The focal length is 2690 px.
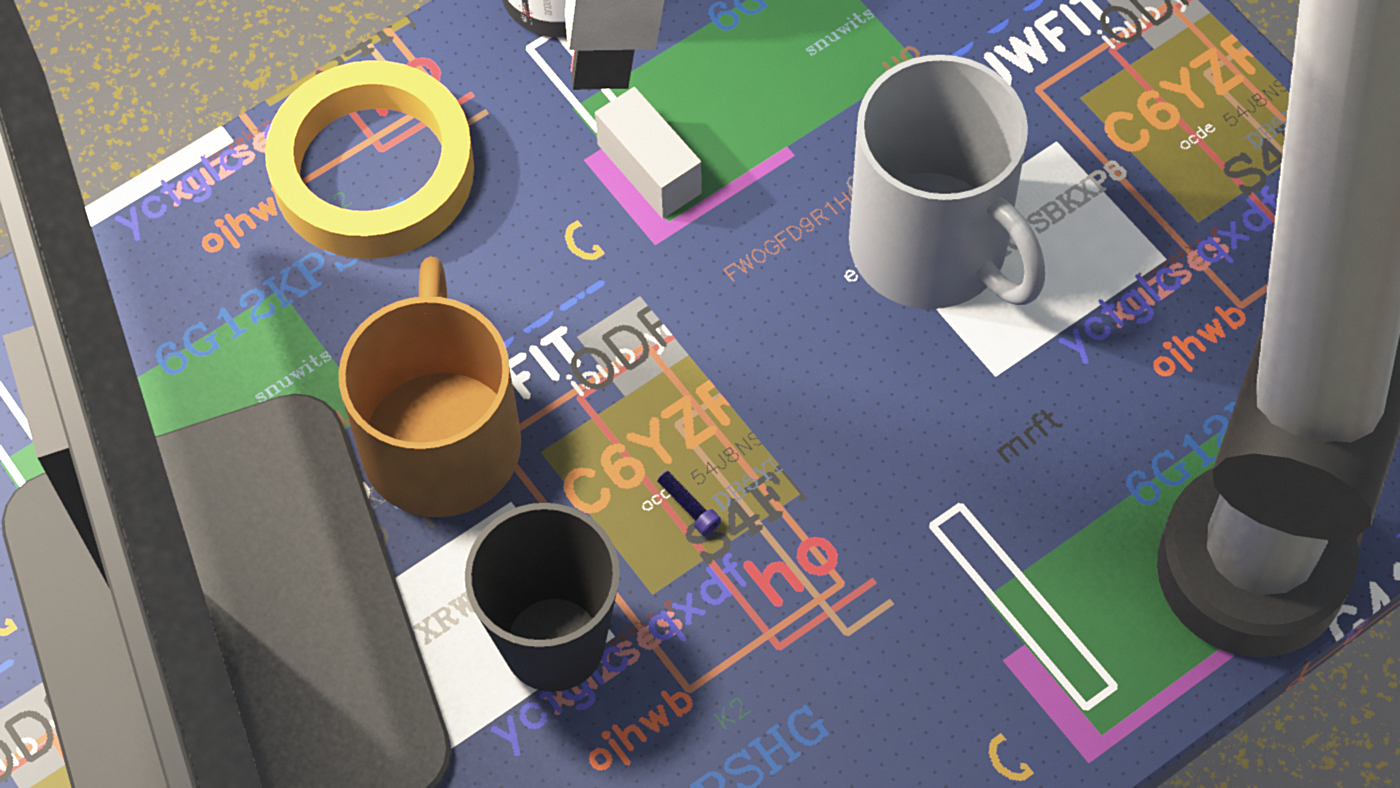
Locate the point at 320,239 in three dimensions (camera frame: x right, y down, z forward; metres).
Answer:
(-0.191, -0.078, 1.356)

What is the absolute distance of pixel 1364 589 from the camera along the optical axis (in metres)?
1.276

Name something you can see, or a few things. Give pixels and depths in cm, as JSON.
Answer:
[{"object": "block", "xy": [648, 152], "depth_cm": 135.2}, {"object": "bolt", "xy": [690, 504], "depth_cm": 129.0}]

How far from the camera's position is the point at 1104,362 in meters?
1.331

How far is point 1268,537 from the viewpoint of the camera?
46.64 inches

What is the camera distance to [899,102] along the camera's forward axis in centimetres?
130.9

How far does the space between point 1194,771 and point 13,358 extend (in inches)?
42.23

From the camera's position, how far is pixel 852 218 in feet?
4.375

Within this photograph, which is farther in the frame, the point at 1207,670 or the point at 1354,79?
the point at 1207,670

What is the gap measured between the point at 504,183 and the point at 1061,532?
33.7cm

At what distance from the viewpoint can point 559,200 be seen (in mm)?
1377

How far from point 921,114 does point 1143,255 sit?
0.449ft

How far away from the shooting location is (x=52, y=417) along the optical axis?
1.013 metres

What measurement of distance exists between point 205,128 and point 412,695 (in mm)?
964

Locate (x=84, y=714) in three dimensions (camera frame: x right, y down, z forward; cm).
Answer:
(-28.5, 14.8, 124.6)

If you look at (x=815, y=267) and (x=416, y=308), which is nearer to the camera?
(x=416, y=308)

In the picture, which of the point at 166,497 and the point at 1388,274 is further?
the point at 166,497

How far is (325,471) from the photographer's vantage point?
1.299m
